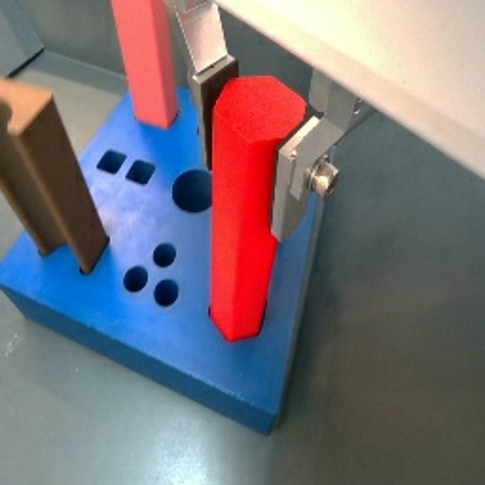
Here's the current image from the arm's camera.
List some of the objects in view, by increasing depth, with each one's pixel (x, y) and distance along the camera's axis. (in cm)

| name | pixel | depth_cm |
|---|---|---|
| brown grooved block | [42, 182] | 17.9 |
| blue peg board block | [144, 305] | 22.2 |
| pink rectangular peg | [143, 25] | 25.7 |

